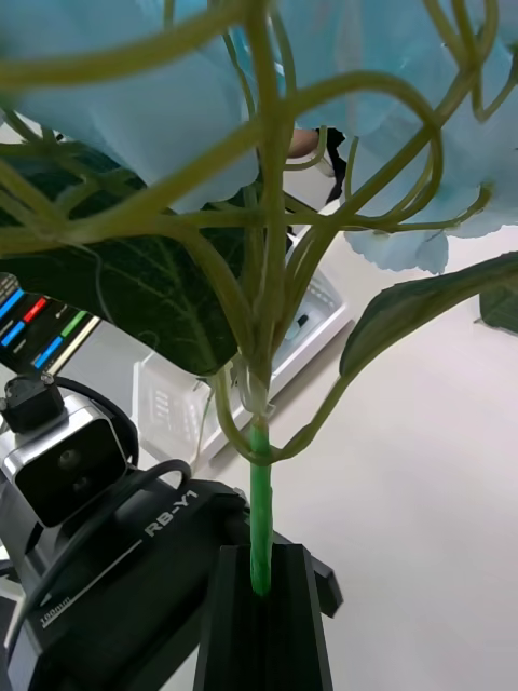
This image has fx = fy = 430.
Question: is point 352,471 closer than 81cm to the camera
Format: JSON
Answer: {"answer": true}

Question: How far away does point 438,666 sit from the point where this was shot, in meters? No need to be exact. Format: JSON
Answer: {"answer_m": 0.28}

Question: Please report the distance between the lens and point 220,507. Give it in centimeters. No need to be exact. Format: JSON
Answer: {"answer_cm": 21}

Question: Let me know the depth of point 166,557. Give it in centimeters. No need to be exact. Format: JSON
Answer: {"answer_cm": 19}

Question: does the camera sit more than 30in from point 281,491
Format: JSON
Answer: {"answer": false}

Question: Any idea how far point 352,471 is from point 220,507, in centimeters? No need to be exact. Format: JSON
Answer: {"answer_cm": 26}

